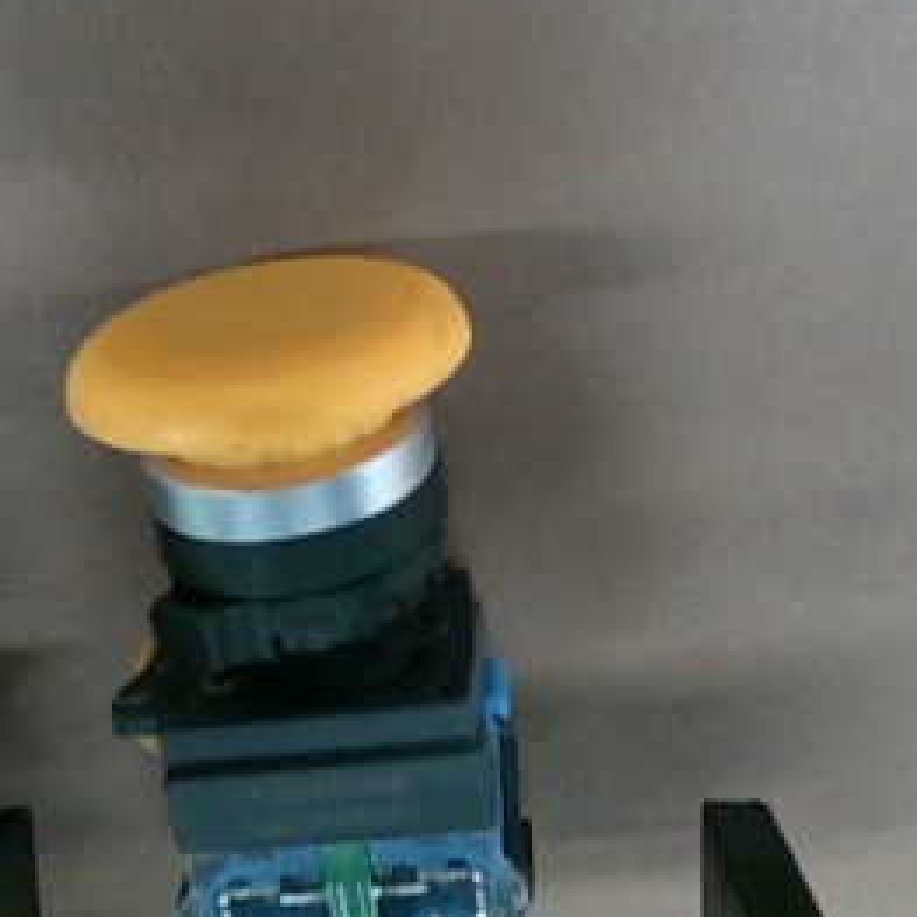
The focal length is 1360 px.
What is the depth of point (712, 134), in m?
0.15
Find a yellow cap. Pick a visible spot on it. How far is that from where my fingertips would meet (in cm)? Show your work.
Where the fingertips would meet: at (367, 848), depth ~ 16.4 cm
Yellow cap: at (264, 365), depth ~ 13.3 cm
Ahead = object depth - fingertip depth = 13.3 - 16.4 = -3.1 cm
Right of the fingertips ~ -0.8 cm
Down from the fingertips ~ -5.9 cm
Total distance = sqrt(ahead**2 + right**2 + down**2) = sqrt((-3.1)**2 + (-0.8)**2 + (-5.9)**2) = 6.7 cm
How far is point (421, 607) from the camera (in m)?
0.15
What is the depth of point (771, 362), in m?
0.15
